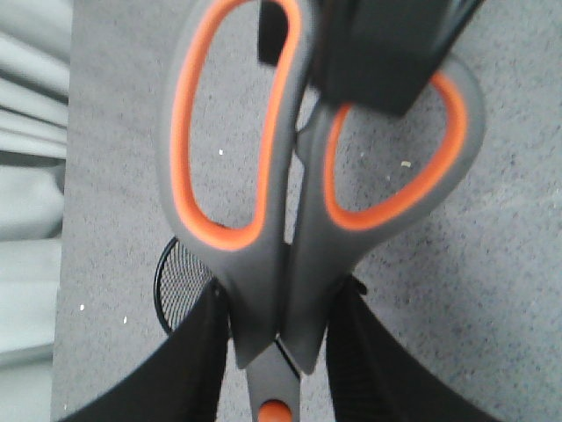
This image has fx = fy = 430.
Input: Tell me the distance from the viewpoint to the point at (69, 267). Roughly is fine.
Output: 53 cm
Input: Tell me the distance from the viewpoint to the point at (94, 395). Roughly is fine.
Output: 47 cm
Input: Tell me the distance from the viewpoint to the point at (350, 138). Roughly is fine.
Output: 38 cm
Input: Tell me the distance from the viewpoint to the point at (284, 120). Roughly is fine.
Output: 10 cm
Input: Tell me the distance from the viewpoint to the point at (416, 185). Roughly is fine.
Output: 10 cm
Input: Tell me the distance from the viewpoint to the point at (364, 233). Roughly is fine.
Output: 10 cm
